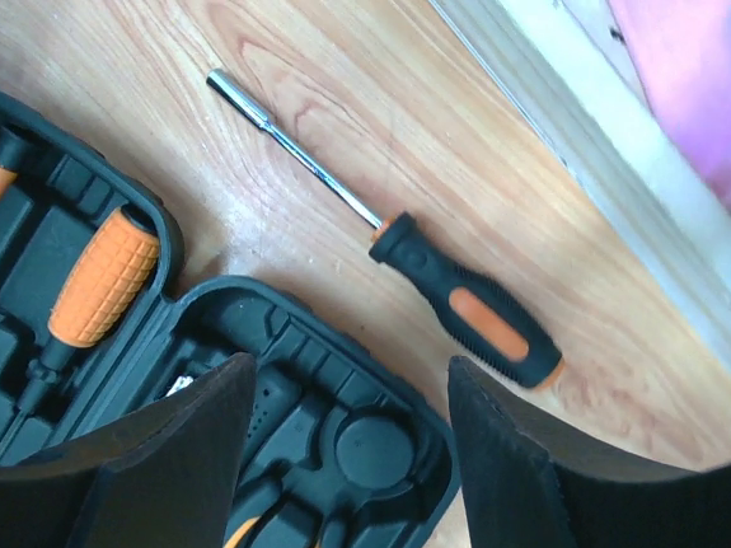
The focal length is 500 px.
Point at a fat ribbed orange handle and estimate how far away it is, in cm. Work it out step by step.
Location: (118, 257)
Opposite edges: (75, 265), (131, 300)
Apparent span = √((131 - 75)² + (300 - 265)²) = 66 px
Real span ≈ 2.6 cm
Depth = focal length · real span / apparent span = 500 · 2.6 / 66 = 19.7 cm
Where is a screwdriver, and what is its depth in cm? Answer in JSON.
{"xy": [478, 312], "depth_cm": 20.1}
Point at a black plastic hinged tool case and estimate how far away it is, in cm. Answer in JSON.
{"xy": [351, 476], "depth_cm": 22.3}
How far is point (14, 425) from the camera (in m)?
0.224
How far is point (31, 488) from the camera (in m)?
0.052
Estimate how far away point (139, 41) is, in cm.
22.2
